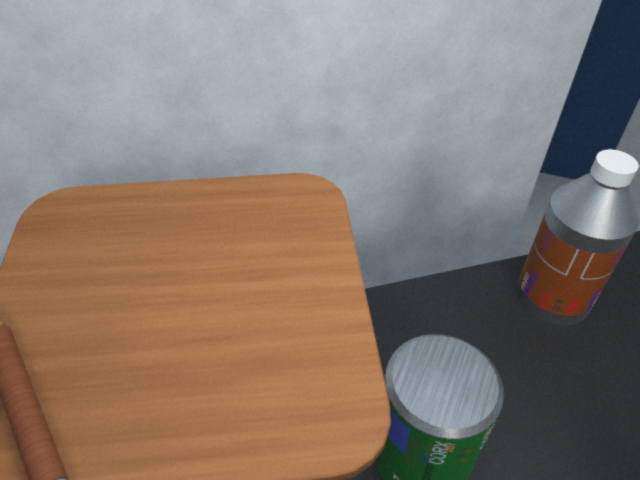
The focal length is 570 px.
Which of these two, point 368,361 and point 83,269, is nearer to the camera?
point 368,361

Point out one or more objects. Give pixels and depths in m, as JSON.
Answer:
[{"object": "bottle", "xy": [580, 241], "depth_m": 0.452}]

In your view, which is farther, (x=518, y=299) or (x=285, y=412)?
(x=518, y=299)

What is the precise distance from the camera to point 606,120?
5.704 feet

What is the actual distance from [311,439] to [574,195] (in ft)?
1.04

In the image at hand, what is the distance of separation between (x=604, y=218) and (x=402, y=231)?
0.58 meters

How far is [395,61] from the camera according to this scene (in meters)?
0.76

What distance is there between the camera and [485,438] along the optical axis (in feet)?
1.17

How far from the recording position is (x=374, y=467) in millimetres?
428

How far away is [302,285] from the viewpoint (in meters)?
0.30

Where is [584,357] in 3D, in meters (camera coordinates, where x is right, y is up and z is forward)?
(0.232, -0.103, 0.499)

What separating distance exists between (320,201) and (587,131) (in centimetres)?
168.6

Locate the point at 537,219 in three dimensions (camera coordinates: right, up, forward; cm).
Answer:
(67.9, 6.4, 177.5)

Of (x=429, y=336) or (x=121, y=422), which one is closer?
(x=121, y=422)

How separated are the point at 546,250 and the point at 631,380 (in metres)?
0.13

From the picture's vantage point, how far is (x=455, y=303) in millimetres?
539

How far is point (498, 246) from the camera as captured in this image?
112.1 cm

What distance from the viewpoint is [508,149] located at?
3.081 feet
